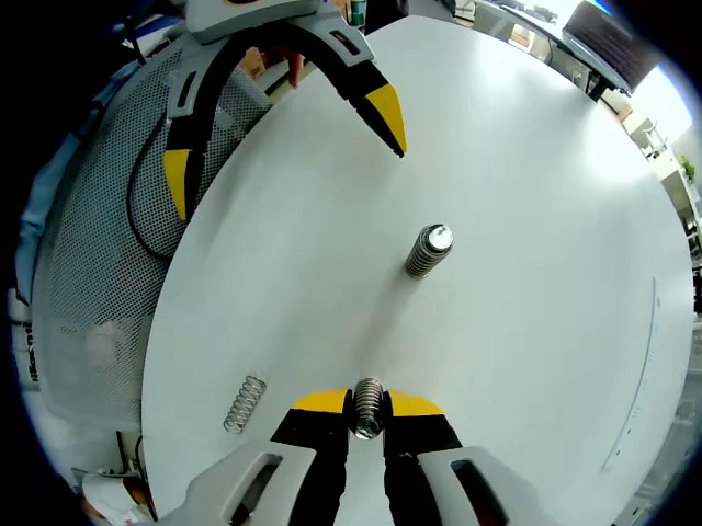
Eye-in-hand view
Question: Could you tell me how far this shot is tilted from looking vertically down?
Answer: 15°.

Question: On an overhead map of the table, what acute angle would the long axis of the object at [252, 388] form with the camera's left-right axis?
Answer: 57°.

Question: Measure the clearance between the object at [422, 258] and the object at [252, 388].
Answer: 124 millimeters.

